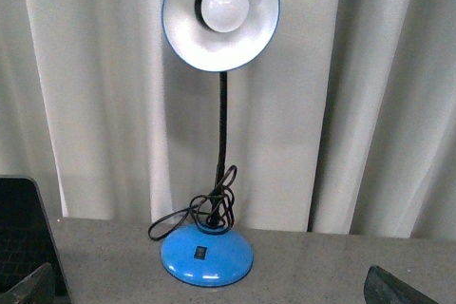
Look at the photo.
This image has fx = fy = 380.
Find the offset of the white bulb at column 224, row 7 from the fingertip point, expressed in the gripper frame.

0.043 meters to the right; 0.040 meters up; 0.336 meters forward

